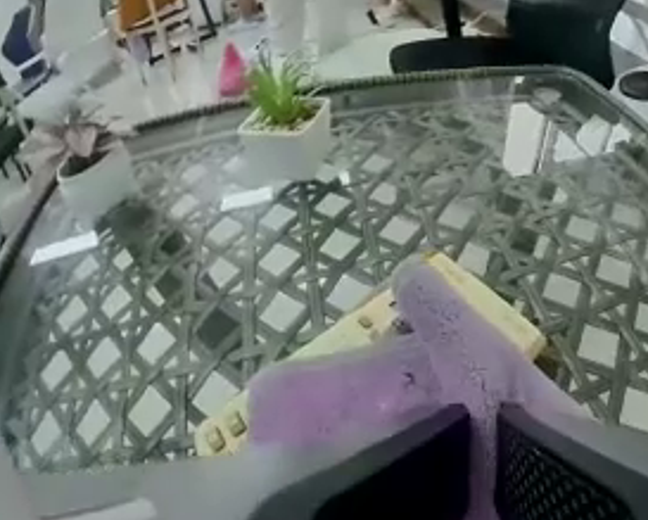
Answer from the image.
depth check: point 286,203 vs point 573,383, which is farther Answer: Point 286,203.
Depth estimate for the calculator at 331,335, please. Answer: Around 17.4 cm.
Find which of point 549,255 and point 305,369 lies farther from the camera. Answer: Point 549,255.
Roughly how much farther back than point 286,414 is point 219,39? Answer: Around 284.8 cm.
